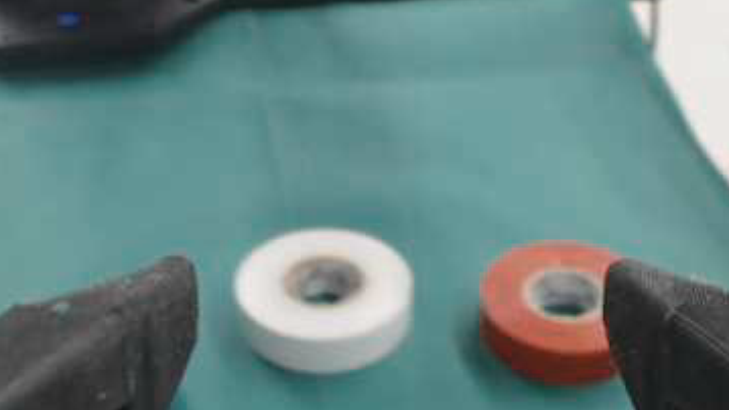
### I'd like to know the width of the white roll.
7.5 centimeters

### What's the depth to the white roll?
58.7 centimeters

